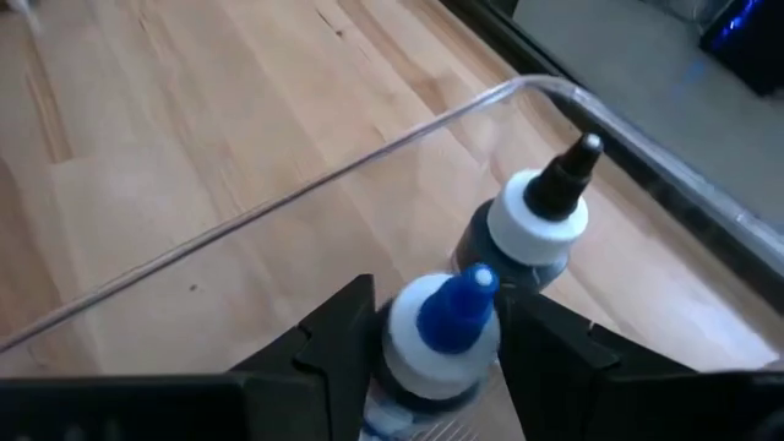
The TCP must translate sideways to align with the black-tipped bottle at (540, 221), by 3.0 cm to the right.
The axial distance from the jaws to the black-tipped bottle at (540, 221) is 1.0 cm.
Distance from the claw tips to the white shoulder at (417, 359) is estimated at 2.6 cm.
